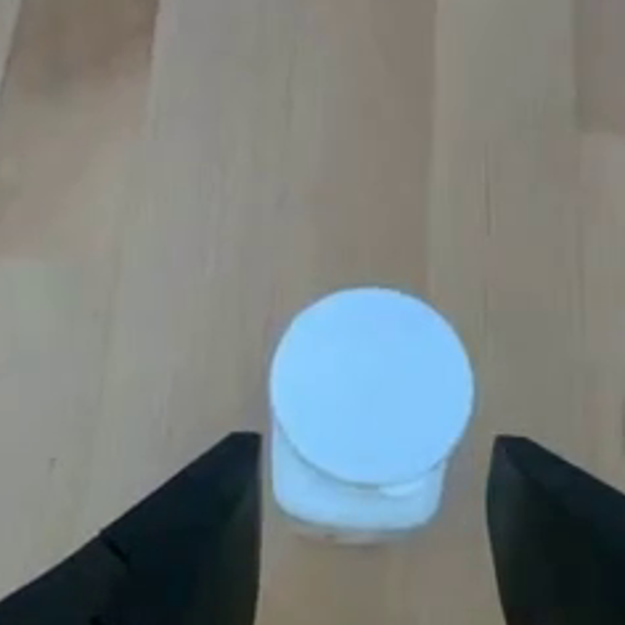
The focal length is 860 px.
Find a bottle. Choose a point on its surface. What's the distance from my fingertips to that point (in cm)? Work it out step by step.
Where the fingertips would meet: at (380, 478), depth ≈ 11.0 cm
Bottle: at (366, 401), depth ≈ 16.2 cm
Forward = object depth − fingertip depth = 16.2 − 11.0 = 5.2 cm
Right of the fingertips ≈ 0.2 cm
Down from the fingertips ≈ -0.5 cm
Distance = √(forward² + right² + down²) = √(5.2² + 0.2² + (-0.5)²) = 5.2 cm
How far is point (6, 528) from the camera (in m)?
0.236
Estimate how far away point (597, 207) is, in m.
0.268
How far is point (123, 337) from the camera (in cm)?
25.3
